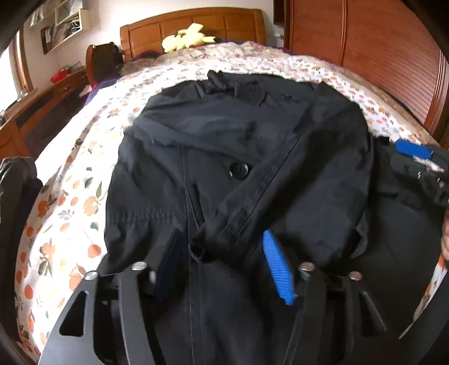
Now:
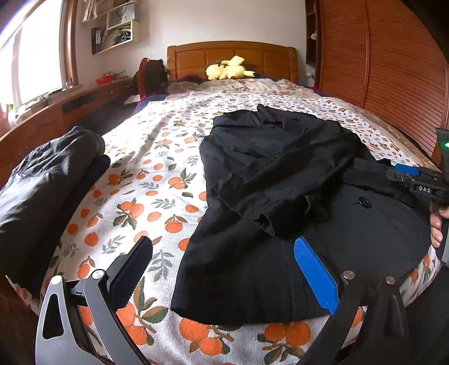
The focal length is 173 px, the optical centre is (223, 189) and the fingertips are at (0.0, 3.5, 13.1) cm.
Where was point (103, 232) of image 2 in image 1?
[34, 283]
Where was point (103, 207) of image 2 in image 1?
[31, 252]
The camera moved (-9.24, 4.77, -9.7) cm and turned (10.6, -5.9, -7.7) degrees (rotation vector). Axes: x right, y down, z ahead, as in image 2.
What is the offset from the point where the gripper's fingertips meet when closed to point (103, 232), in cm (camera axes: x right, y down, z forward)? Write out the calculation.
Same point in image 1: (34, 283)
Lens distortion: too large to triangulate
Estimated depth ≈ 18.9 cm
Right of the camera ≈ -16.3 cm
Down from the camera ≈ 5.8 cm
From the fingertips = (right, down, depth) - fingertips = (-16.3, 5.8, 18.9) - (0.0, 3.5, 13.1) = (-16.3, 2.3, 5.8) cm
Is that point where the fingertips would close? no
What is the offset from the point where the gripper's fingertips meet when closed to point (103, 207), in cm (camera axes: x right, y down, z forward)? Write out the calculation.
Same point in image 1: (31, 252)
Lens distortion: too large to triangulate
Estimated depth ≈ 22.6 cm
Right of the camera ≈ -19.0 cm
Down from the camera ≈ 3.0 cm
From the fingertips = (right, down, depth) - fingertips = (-19.0, 3.0, 22.6) - (0.0, 3.5, 13.1) = (-19.0, -0.5, 9.5) cm
Is that point where the fingertips would close? no
